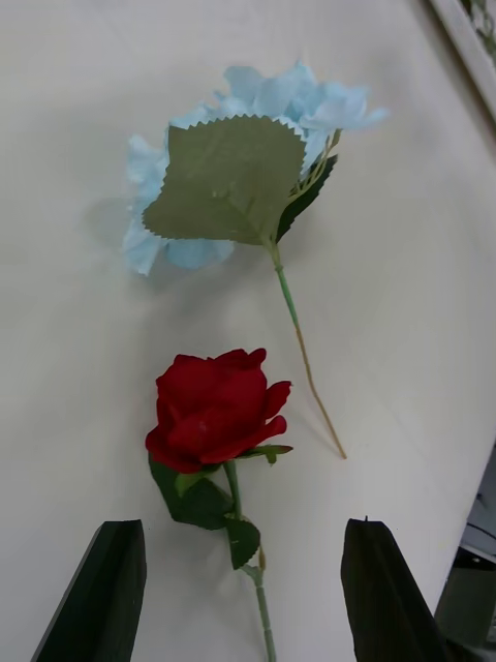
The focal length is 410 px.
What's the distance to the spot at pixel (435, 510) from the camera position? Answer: In camera coordinates, the spot at pixel (435, 510) has a depth of 0.395 m.
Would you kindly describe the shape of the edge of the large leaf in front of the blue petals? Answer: The edge of the large leaf is jagged, with small saw-like teeth.
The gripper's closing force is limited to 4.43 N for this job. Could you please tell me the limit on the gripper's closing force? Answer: 4.43 N
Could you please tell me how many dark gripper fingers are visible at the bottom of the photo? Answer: There are two dark gripper fingers visible.
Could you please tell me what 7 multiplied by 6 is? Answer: 7 multiplied by 6 is 42.
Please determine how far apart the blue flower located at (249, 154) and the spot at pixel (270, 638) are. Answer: Measured in 3D, the distance from the blue flower located at (249, 154) to the spot at pixel (270, 638) is 0.295 m.
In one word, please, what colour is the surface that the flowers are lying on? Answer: White
